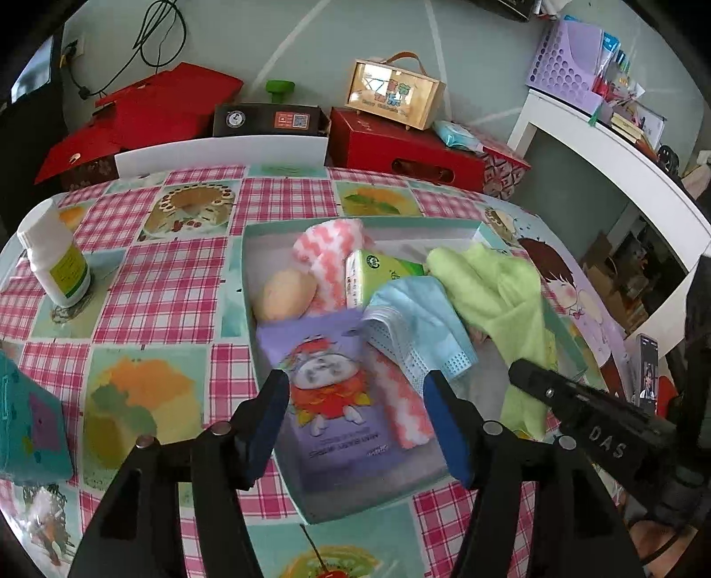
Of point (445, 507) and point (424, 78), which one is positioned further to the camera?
point (424, 78)

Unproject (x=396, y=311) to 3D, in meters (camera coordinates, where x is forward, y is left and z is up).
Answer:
(0.169, -0.026, -0.003)

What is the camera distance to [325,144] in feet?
1.315

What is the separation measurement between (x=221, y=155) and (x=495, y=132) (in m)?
0.819

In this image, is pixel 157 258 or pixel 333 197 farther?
pixel 333 197

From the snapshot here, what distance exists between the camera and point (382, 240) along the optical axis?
28.9cm

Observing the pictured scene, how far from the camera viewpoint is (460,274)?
0.201 metres

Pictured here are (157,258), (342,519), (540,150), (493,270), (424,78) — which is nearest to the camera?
(342,519)

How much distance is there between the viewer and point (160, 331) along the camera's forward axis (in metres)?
0.177

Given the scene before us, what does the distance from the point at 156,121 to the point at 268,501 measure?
0.538m

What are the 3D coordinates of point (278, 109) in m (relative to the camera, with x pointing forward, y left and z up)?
(0.351, 0.124, 0.322)

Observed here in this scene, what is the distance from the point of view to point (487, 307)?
0.178m

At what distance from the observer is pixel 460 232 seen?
0.325 meters

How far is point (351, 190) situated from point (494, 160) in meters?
0.474

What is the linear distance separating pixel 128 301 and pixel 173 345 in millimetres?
76

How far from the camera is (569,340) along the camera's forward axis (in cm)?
22.6

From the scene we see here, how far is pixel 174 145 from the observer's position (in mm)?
326

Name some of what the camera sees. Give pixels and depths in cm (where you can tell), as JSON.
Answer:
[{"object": "teal box", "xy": [26, 427]}, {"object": "white bottle", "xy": [54, 262]}, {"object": "green cloth", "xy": [498, 289], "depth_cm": 18.7}, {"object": "peach sponge", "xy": [285, 296], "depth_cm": 18.0}, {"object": "pink-white cloth", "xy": [329, 253], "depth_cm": 20.5}, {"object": "shallow white tray", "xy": [246, 275]}]
